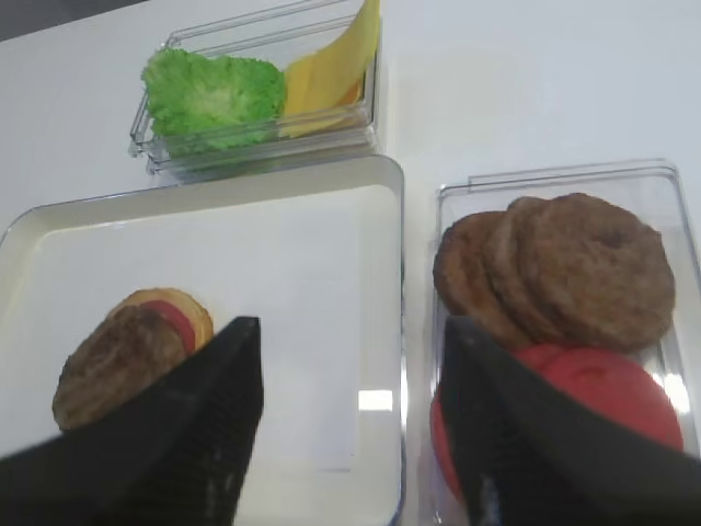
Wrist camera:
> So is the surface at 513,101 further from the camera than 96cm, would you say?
nope
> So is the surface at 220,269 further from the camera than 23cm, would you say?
yep
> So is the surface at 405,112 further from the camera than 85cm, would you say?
nope
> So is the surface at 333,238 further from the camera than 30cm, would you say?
yep
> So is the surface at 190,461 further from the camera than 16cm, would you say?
nope
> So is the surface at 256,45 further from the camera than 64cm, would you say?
nope
